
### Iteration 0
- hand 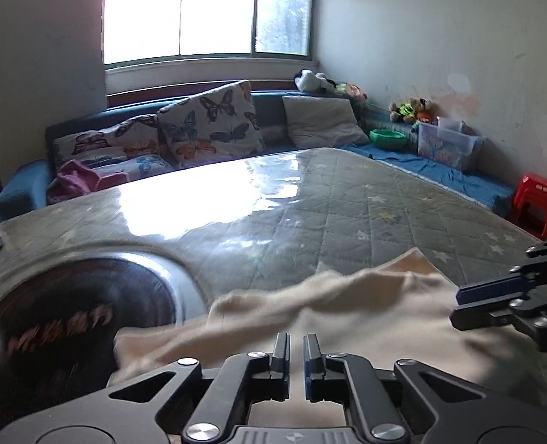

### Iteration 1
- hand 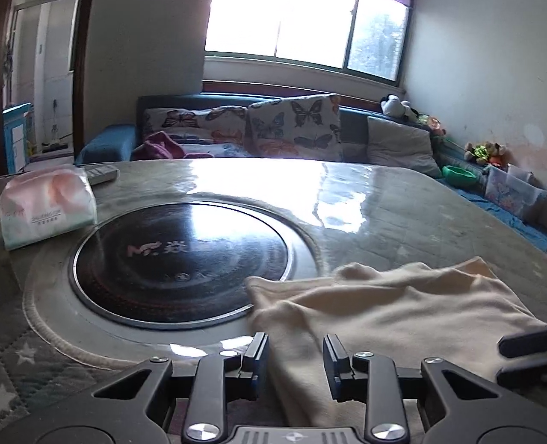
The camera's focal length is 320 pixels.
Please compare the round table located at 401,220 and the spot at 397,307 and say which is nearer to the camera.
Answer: spot at 397,307
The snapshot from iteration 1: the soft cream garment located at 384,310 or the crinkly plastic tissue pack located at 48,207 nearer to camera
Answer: soft cream garment
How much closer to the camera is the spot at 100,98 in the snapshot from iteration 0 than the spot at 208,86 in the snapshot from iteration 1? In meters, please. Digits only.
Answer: 0.49
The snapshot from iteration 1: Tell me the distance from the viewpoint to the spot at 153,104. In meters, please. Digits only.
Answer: 1.75
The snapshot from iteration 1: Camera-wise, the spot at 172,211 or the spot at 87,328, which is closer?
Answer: spot at 87,328
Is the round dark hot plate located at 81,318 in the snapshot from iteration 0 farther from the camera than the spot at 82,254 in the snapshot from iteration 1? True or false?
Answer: false
